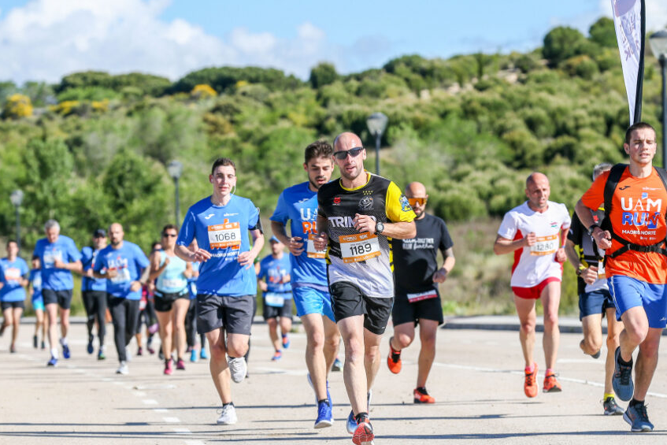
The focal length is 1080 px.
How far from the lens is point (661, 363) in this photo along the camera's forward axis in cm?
1448

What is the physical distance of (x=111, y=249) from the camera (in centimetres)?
1687

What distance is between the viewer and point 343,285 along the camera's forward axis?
774 cm

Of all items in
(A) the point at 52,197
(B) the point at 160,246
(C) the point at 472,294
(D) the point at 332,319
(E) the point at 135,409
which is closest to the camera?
(D) the point at 332,319

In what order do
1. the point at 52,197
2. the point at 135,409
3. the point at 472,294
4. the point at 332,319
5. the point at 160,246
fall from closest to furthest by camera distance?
the point at 332,319, the point at 135,409, the point at 160,246, the point at 472,294, the point at 52,197

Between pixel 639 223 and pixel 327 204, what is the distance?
236cm

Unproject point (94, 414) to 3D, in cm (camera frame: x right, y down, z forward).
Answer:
(-238, 192, 1084)

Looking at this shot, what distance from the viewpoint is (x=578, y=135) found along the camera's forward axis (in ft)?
248

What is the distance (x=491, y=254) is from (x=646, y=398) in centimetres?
3098

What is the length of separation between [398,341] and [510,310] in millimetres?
19986

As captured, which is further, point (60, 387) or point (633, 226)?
point (60, 387)

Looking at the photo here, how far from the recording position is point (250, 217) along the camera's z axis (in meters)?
9.90

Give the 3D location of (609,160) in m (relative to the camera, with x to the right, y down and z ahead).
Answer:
(16.69, -3.77, 64.96)

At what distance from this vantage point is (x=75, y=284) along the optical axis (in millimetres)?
43299

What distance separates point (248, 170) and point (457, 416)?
68937 mm

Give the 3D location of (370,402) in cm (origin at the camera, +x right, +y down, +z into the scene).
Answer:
(37, 179, 1068)

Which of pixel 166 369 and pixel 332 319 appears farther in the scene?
pixel 166 369

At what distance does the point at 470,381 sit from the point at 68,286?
857 centimetres

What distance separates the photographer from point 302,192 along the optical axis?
30.8 ft

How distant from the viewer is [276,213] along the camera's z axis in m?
9.49

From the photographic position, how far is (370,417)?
32.3 feet

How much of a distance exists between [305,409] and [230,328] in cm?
156

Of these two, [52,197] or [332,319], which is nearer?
[332,319]
